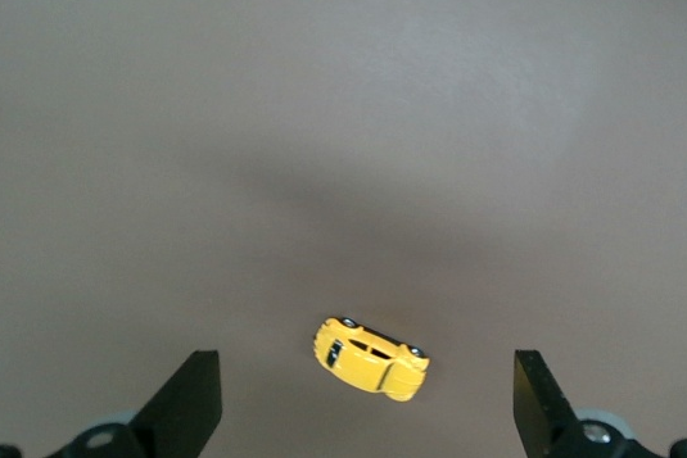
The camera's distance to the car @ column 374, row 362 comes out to 0.435 m.
